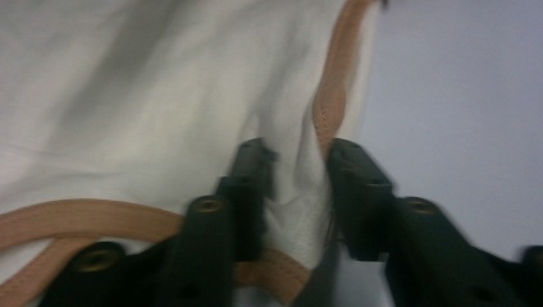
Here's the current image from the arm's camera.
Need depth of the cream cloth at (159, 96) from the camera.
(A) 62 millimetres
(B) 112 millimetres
(B)

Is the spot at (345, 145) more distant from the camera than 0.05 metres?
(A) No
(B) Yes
(B)

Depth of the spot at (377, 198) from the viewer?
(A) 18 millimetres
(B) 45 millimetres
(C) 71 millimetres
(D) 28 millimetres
(C)

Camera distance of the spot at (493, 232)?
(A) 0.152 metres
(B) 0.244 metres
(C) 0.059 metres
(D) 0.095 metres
(D)

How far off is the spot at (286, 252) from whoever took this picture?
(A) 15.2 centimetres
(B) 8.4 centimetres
(B)

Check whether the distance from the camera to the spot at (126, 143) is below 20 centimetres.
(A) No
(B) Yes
(B)

